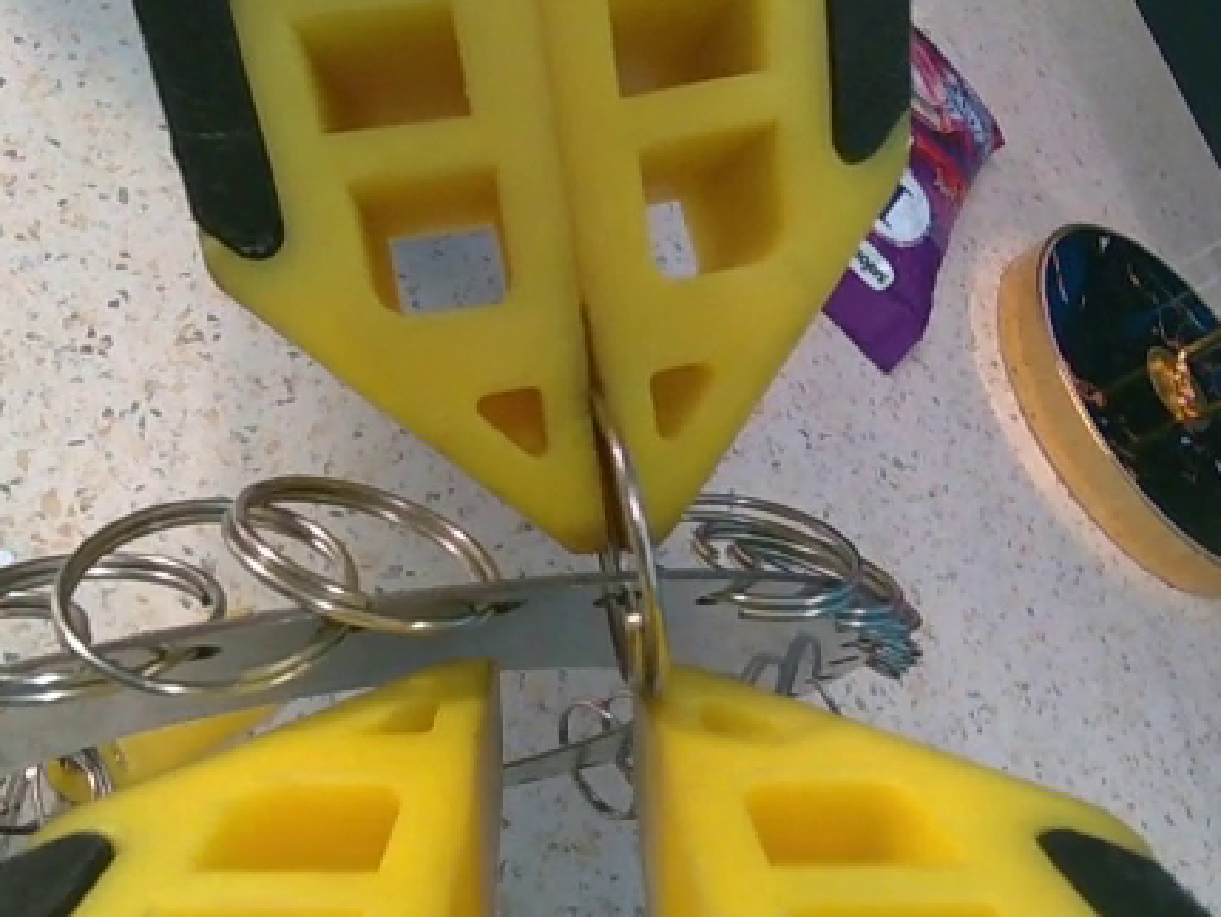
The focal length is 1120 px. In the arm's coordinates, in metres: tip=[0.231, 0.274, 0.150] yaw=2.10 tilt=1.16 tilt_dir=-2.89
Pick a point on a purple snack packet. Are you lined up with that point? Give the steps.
Purple snack packet: at (878, 305)
Going straight down, the gripper lands at: (568, 716)
Error right in the picture ≈ 0.201 m
Error up in the picture ≈ 0.192 m
Picture right, in the arm's axes = (cos(yaw), sin(yaw)) = (cos(2.10), sin(2.10)) = (-0.505, 0.863)
Picture up, in the arm's axes = (-sin(yaw), cos(yaw)) = (-0.863, -0.505)
Move = error right * picture right + error up * picture up = 0.201 * (-0.505, 0.863) + 0.192 * (-0.863, -0.505) = (-0.267, 0.077) m
Goal = tip + move = (0.231, 0.274) + (-0.267, 0.077) = (-0.036, 0.351) m
Distance to move = sqrt((-0.267)^2 + 0.077^2) = 0.278 m
Lined up (within 0.02 m)? 0.278 >= 0.02, so no
